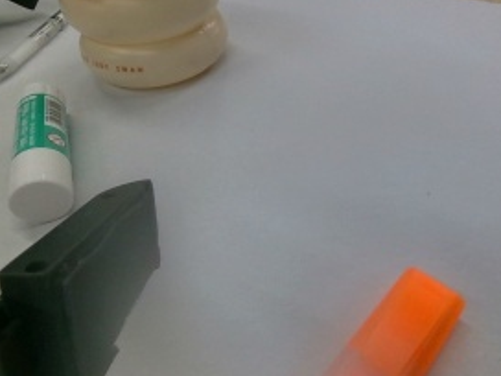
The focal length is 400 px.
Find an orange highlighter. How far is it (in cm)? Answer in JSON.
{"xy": [398, 327], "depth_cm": 13.2}
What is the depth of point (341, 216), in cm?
18.5
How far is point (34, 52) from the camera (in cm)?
31.9
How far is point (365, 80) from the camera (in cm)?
26.9
